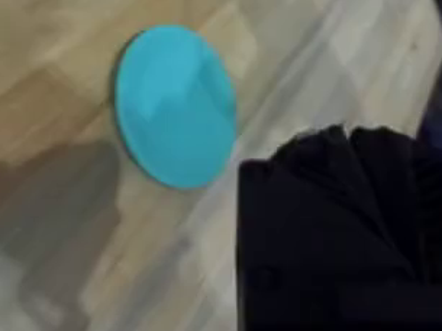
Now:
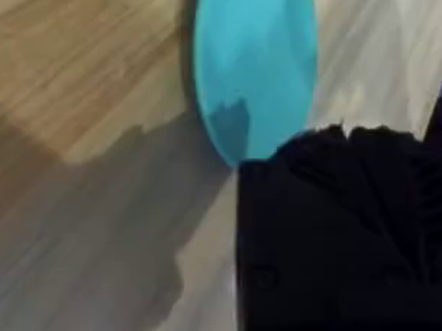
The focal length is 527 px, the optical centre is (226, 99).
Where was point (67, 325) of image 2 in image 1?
[47, 272]
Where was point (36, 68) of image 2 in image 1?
[13, 127]
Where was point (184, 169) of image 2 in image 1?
[126, 183]
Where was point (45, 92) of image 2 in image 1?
[20, 139]
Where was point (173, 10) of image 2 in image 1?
[102, 87]
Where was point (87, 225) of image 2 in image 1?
[55, 214]
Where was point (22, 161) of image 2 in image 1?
[9, 176]
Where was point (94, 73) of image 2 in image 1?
[51, 127]
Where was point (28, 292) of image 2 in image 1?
[20, 249]
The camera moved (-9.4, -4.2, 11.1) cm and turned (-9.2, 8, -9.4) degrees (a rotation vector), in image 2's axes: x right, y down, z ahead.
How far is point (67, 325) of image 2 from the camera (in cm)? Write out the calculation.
In image 1: (47, 272)
Lens distortion: small
Corrected for the turn = (47, 272) rotated by (9.2, -8, 9.4) degrees = (-52, 152)
Disparity in y = 152 − 325 = -173 px
Pixels from centre = 152 − 99 = 53 px
Depth = (focal length × move down − pixels from centre × move ahead) / disparity = (527 × (-4.2) − 53 × 11.1) / (-173) = (-2213.4 − 588.3) / (-173) = -2801.7 / (-173) = 16.2 cm
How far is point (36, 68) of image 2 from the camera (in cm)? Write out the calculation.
In image 1: (13, 127)
Lens distortion: small
Corrected for the turn = (13, 127) rotated by (9.2, -8, 9.4) degrees = (-76, -3)
Disparity in x = -76 − 36 = -112 px
Pixels from centre = -76 − 226 = -302 px
Depth = (focal length × move right − pixels from centre × move ahead) / disparity = (527 × (-9.4) − (-302) × 11.1) / (-112) = (-4953.8 − (-3352.2)) / (-112) = -1601.6 / (-112) = 14.3 cm
